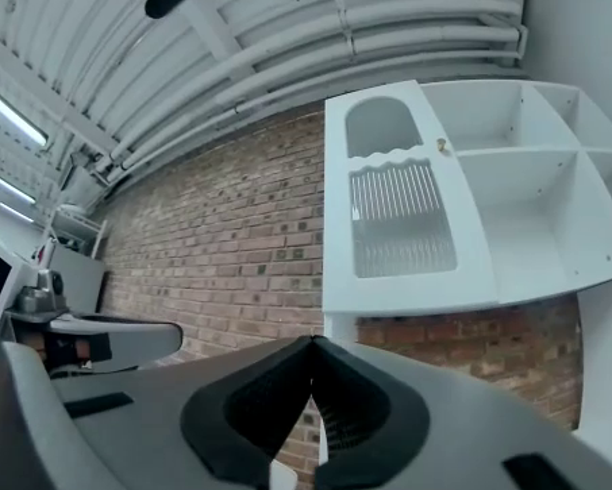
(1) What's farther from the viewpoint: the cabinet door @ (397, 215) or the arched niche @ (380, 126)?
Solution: the arched niche
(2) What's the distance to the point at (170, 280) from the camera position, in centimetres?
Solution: 104.7 cm
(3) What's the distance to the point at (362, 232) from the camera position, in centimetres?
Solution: 40.3 cm
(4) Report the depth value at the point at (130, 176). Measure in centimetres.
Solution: 213.5 cm
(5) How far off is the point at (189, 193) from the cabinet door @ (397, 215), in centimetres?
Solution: 138.1 cm
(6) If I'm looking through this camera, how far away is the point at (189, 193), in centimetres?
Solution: 129.3 cm
